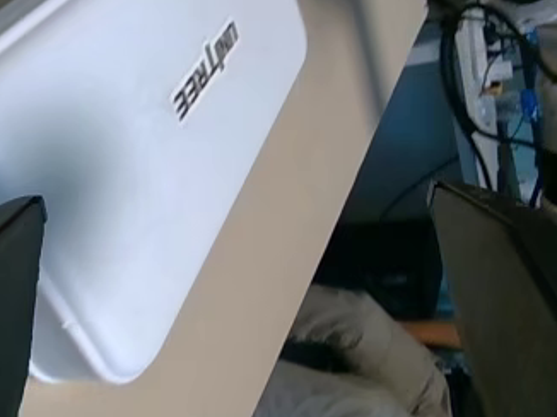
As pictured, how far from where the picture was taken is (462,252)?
117 millimetres

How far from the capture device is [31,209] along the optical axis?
113mm

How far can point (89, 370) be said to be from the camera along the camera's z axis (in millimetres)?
152

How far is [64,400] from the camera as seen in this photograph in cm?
17.0

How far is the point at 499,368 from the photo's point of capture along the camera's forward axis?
0.100 m

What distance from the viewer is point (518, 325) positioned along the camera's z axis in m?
0.095

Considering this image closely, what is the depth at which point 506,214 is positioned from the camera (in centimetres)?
10.7
